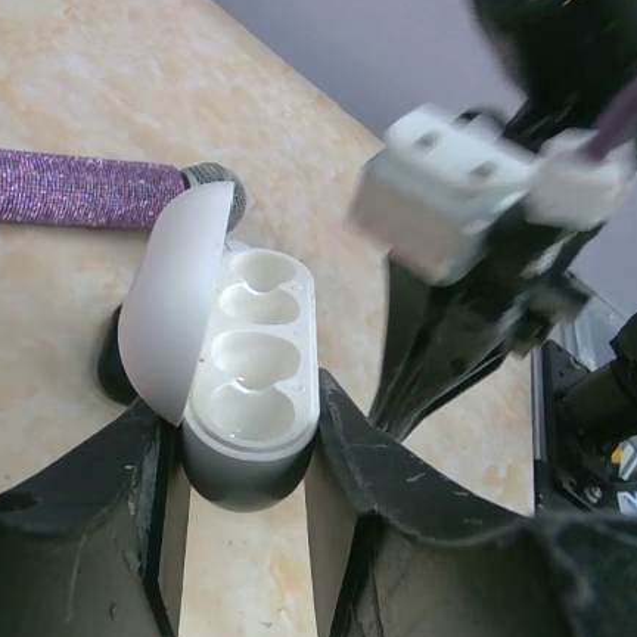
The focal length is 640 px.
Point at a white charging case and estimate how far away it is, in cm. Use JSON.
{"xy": [245, 435], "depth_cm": 10.6}
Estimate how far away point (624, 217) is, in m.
0.772
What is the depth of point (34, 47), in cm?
48.0
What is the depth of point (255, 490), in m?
0.106
